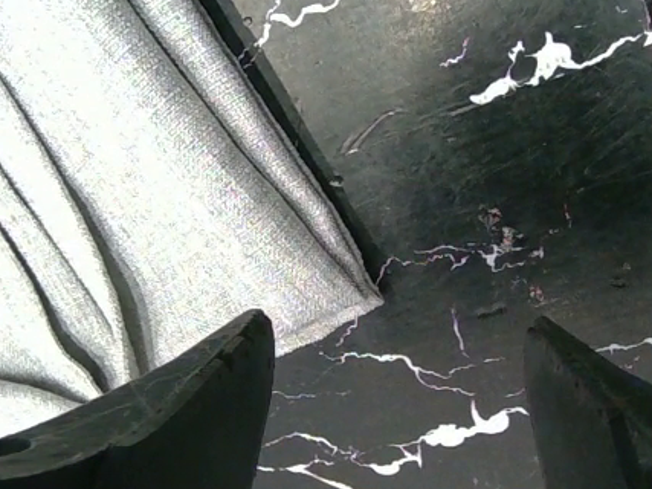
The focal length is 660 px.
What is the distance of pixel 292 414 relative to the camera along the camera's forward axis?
0.729ft

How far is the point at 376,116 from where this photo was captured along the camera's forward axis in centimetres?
17.3

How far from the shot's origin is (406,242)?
0.602 feet

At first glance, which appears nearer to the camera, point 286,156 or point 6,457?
point 6,457

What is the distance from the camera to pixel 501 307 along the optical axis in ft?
0.59

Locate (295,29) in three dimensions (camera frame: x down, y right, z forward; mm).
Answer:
(-55, -7, 171)

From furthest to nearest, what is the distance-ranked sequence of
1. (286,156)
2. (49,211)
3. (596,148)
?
(49,211), (286,156), (596,148)

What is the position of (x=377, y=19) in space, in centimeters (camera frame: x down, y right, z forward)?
(-5.6, 1.3, 16.3)

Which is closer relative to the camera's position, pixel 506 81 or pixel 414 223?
pixel 506 81

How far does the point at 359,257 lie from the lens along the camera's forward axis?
7.34 inches

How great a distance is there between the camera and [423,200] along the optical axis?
0.18 meters

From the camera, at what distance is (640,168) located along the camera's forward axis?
0.506 feet

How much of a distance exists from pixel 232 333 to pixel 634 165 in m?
0.10

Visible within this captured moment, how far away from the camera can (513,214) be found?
6.69 inches

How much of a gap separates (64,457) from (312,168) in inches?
4.86

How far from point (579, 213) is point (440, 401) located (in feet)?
0.24

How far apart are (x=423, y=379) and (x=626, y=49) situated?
0.11m

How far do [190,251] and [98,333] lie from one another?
47 mm

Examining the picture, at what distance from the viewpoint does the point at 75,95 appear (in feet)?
0.62

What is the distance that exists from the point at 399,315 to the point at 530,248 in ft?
0.14

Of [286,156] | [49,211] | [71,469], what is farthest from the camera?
[49,211]

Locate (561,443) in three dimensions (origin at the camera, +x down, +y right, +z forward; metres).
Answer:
(0.034, 0.040, 0.109)
